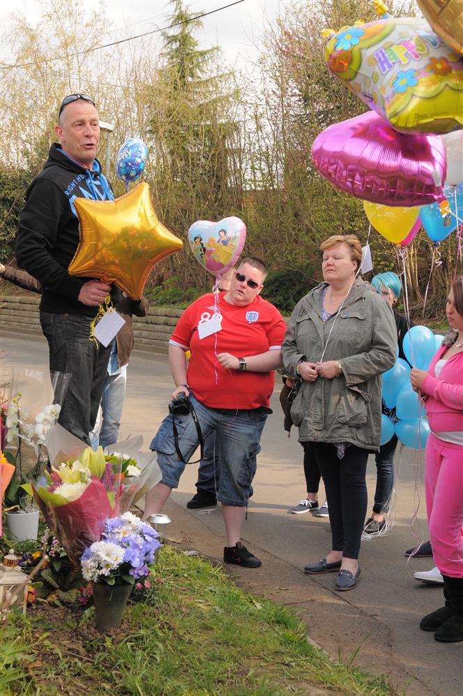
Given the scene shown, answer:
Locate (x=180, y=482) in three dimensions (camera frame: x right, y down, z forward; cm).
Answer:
(-43, 113, 643)

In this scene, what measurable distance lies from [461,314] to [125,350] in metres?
2.23

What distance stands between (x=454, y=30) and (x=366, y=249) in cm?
172

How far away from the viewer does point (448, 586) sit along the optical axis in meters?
3.76

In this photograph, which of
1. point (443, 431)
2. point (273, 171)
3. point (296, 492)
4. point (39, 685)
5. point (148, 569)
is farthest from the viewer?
point (273, 171)

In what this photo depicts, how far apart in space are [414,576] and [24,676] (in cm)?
254

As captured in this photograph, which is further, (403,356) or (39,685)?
(403,356)

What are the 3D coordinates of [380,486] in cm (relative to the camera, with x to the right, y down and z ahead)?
(104, 97, 531)

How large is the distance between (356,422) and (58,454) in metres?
1.78

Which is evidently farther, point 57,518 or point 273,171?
point 273,171

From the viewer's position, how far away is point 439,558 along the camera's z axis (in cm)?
375

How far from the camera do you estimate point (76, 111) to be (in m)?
3.81

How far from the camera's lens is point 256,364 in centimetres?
447

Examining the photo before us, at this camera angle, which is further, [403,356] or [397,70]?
[403,356]

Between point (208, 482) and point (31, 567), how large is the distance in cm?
255

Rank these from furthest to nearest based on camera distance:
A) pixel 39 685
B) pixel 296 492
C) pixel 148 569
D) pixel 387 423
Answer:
pixel 296 492 > pixel 387 423 > pixel 148 569 > pixel 39 685

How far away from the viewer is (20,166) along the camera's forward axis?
23.9 m

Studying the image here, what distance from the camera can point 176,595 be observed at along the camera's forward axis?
11.3 feet

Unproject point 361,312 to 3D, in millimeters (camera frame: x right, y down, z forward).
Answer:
(746, -204, 4359)

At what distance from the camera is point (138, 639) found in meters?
2.95

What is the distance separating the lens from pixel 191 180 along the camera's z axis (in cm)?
1661

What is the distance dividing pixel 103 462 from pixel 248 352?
162 centimetres

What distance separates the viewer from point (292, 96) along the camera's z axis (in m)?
13.1
